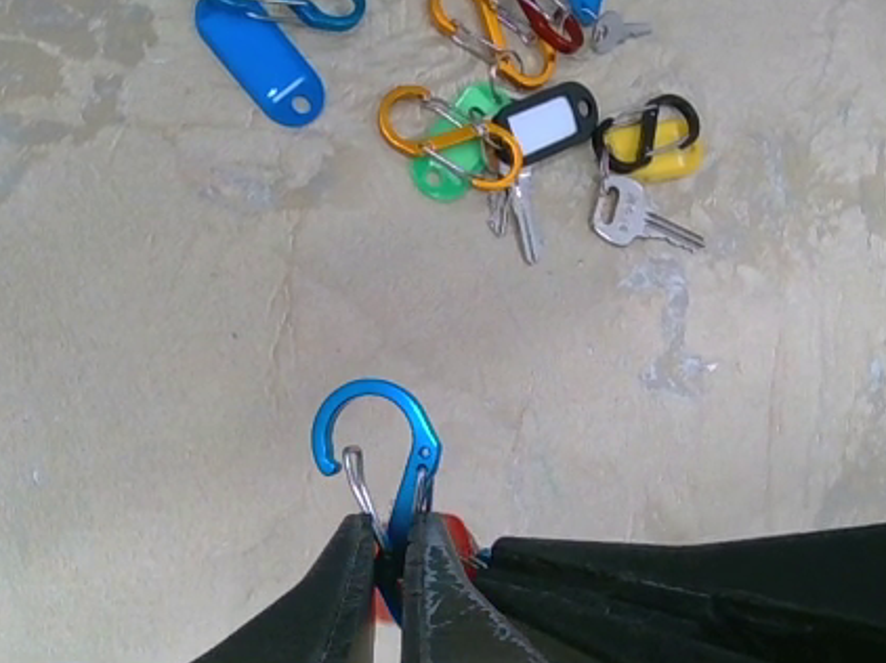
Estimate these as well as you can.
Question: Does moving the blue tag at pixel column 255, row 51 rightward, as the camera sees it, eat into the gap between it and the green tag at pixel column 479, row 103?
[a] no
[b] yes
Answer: b

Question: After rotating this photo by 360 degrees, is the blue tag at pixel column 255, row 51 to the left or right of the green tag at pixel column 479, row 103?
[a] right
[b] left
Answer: b

